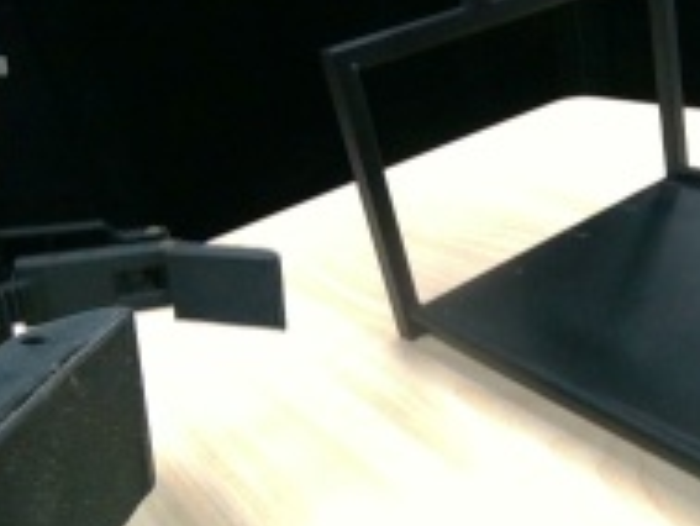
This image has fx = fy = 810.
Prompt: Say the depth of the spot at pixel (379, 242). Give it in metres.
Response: The spot at pixel (379, 242) sits about 0.369 metres away.

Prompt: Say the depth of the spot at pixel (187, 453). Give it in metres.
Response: The spot at pixel (187, 453) sits about 0.370 metres away.

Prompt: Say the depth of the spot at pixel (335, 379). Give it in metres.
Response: The spot at pixel (335, 379) sits about 0.394 metres away.

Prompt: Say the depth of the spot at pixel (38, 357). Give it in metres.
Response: The spot at pixel (38, 357) sits about 0.088 metres away.

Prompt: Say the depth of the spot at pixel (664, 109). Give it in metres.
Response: The spot at pixel (664, 109) sits about 0.431 metres away.

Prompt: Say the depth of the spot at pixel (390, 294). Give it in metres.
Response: The spot at pixel (390, 294) sits about 0.392 metres away.

